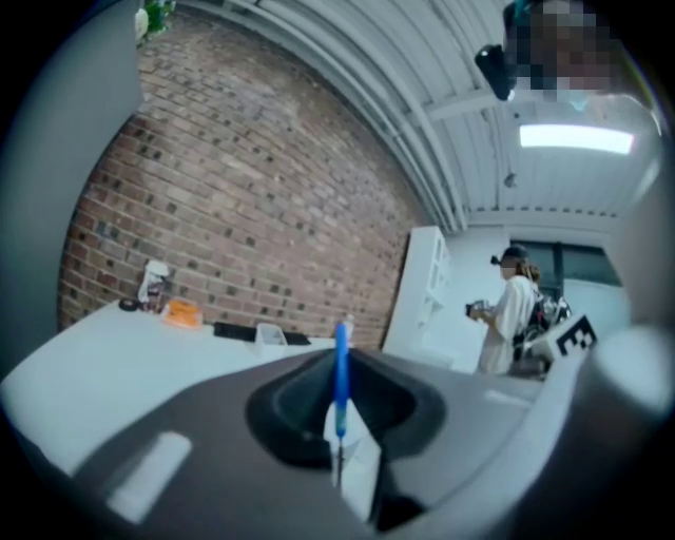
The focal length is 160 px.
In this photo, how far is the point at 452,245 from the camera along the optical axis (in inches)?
86.43

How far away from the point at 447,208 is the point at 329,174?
5.765 feet

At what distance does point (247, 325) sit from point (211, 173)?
0.685 m

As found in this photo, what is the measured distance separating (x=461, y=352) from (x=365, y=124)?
2737 millimetres

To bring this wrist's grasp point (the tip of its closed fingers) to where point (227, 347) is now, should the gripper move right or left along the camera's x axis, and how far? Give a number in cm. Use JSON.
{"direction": "left", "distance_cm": 38.6}

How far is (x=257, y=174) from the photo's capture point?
0.624 meters

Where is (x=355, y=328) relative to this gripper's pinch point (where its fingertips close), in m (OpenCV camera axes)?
(0.126, 0.388, 1.046)

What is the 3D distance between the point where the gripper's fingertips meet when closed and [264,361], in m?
0.505

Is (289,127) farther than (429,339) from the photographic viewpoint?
No

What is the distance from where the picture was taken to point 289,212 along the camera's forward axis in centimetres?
75.0

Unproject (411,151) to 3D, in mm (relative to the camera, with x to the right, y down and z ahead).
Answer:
(728, -1180, 1275)

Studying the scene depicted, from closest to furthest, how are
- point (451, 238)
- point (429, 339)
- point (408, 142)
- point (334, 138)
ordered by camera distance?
1. point (334, 138)
2. point (408, 142)
3. point (429, 339)
4. point (451, 238)

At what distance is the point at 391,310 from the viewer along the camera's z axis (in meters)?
1.486

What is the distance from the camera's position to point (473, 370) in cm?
143.8

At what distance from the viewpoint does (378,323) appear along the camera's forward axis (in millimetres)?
1348

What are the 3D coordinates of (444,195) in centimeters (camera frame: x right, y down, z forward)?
(128.7, -90.7, 161.4)

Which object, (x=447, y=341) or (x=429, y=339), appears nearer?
(x=447, y=341)

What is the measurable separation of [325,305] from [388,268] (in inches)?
28.24

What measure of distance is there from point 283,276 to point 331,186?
60.9 cm

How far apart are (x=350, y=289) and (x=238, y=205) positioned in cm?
82.0

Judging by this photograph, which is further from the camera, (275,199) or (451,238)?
(451,238)

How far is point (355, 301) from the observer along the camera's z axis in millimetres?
1126

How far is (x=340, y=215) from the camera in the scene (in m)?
0.962

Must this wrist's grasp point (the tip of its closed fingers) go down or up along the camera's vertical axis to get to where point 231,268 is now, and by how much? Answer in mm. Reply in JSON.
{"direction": "up", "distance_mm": 61}

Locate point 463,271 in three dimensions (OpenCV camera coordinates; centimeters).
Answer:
(183.4, 1.9, 197.9)

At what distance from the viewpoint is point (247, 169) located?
23.16 inches

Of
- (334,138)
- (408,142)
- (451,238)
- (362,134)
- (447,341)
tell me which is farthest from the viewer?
(451,238)
